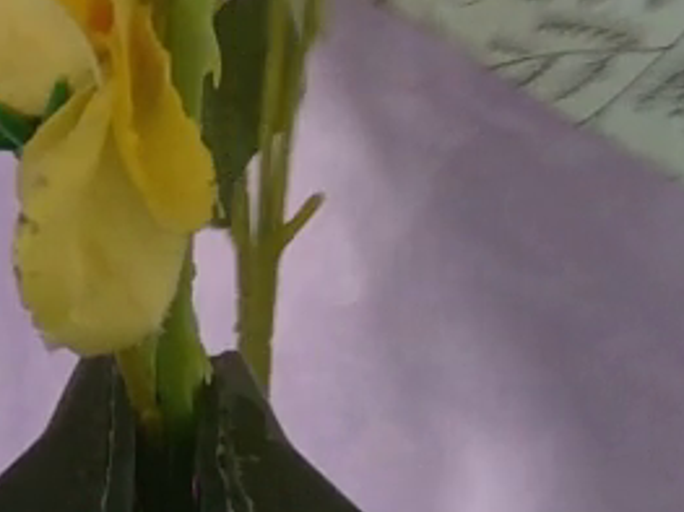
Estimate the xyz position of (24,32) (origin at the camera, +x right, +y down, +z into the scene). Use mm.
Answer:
(-28, -19, 95)

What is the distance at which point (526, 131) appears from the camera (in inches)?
11.90

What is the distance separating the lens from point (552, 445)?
309 millimetres

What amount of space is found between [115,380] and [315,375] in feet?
0.680

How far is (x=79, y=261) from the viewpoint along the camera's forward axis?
0.099 metres

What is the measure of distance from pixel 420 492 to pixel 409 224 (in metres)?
0.075

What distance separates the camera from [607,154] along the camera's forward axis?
297 mm

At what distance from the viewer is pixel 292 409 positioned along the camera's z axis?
329mm

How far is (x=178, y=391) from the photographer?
0.393ft

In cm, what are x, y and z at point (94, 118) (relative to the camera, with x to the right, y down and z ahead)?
(-2.1, -1.2, 9.5)

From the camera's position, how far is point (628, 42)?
0.293 metres

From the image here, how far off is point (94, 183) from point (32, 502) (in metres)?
0.028

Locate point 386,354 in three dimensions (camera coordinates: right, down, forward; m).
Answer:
(0.011, 0.027, 0.319)

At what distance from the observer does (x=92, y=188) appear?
0.098 meters

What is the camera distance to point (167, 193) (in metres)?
0.101

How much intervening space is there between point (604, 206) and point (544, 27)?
4.8 cm
